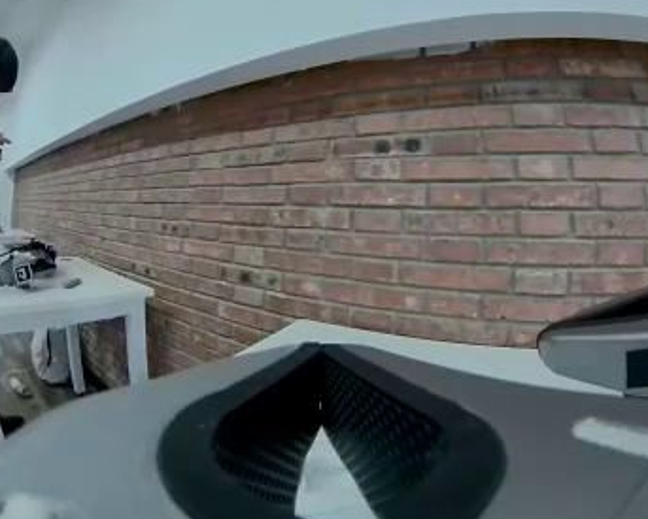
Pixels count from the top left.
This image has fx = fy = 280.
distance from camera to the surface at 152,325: 0.961 m
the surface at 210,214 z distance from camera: 0.800 m
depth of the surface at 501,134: 0.488 m
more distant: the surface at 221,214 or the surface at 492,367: the surface at 221,214
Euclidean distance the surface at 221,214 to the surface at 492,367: 0.737 m
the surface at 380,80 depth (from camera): 0.572 m
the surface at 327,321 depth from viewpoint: 0.674 m
